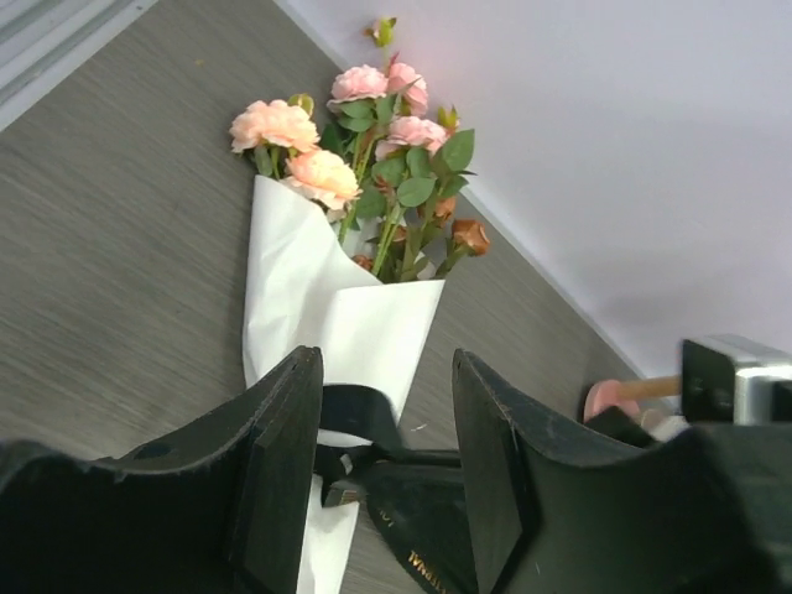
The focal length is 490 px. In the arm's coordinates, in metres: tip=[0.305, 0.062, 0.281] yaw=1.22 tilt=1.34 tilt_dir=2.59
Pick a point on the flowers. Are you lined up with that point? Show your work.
Flowers: pixel (371, 161)
Spot straight below the gripper: (141, 436)
Offset right in the image ≈ 0.172 m
Offset up in the image ≈ 0.301 m
Image right, in the arm's axes = (cos(yaw), sin(yaw)) = (cos(1.22), sin(1.22)) = (0.344, 0.939)
Image up, in the arm's axes = (-sin(yaw), cos(yaw)) = (-0.939, 0.344)
Move = offset right × image right + offset up × image up = 0.172 × (0.344, 0.939) + 0.301 × (-0.939, 0.344) = (-0.223, 0.265) m
Goal = tip + move = (0.305, 0.062) + (-0.223, 0.265) = (0.082, 0.327) m
Length of the move = √((-0.223)² + 0.265²) = 0.346 m
Lined up (within 0.02 m)? 0.346 ≥ 0.02, so no
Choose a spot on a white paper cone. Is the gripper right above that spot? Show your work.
White paper cone: pixel (309, 297)
Spot straight below the gripper: (141, 436)
Offset right in the image ≈ 0.096 m
Offset up in the image ≈ 0.113 m
Image right, in the arm's axes = (cos(yaw), sin(yaw)) = (cos(1.22), sin(1.22)) = (0.344, 0.939)
Image up, in the arm's axes = (-sin(yaw), cos(yaw)) = (-0.939, 0.344)
Move = offset right × image right + offset up × image up = 0.096 × (0.344, 0.939) + 0.113 × (-0.939, 0.344) = (-0.073, 0.129) m
Goal = tip + move = (0.305, 0.062) + (-0.073, 0.129) = (0.232, 0.191) m
Length of the move = √((-0.073)² + 0.129²) = 0.148 m
Lined up (within 0.02 m)? 0.148 ≥ 0.02, so no
